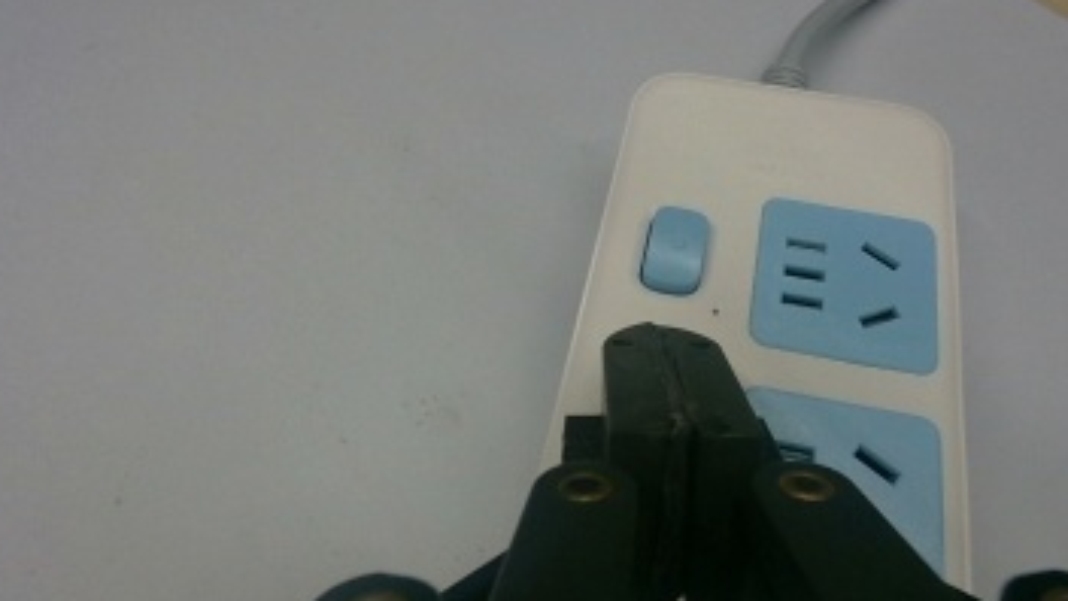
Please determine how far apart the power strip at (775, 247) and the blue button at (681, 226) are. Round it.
2 centimetres

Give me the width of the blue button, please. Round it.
1 centimetre

